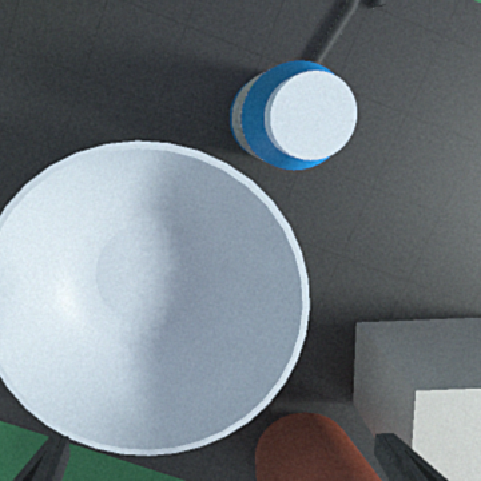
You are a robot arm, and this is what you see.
The fingertips would draw even with the bowl at [143, 298] after a forward move of 13.5 centimetres.
The fingertips would draw even with the bottle at [293, 115] after a forward move of 5.2 centimetres.
The fingertips would draw even with pixel [116, 201] after a forward move of 12.9 centimetres.
The fingertips would draw even with pixel [71, 3] after a forward move of 13.7 centimetres.
Laterally, the bowl at [143, 298] lies away from the gripper tips by 3.3 centimetres to the left.
Pointing the fingers straight at the bottle at [293, 115] calls for a shift of 2.7 centimetres to the right and 9.2 centimetres up.
The side-to-side move that centers the gripper on pixel [71, 3] is 6.5 centimetres to the left.
To line the gripper up with pixel [116, 201], it should move 4.5 centimetres to the left and 5.1 centimetres up.
